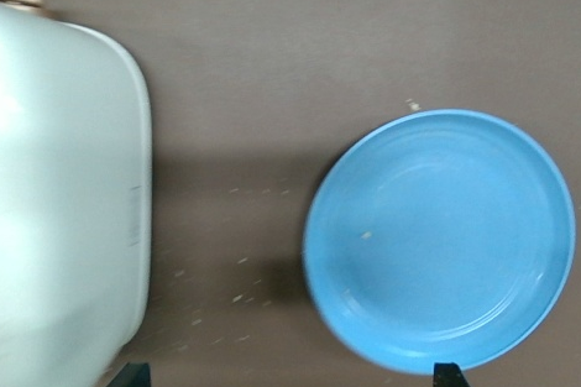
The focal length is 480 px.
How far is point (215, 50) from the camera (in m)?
0.33
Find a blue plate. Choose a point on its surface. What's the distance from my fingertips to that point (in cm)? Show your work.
Where the fingertips would meet: at (294, 373), depth ≈ 16.4 cm
Blue plate: at (439, 236), depth ≈ 36.4 cm
Ahead = object depth - fingertip depth = 36.4 - 16.4 = 20.0 cm
Right of the fingertips ≈ 9.8 cm
Down from the fingertips ≈ -2.8 cm
Total distance = √(ahead² + right² + down²) = √(20.0² + 9.8² + (-2.8)²) = 22.4 cm
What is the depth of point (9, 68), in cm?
18.0
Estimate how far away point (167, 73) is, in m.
0.33
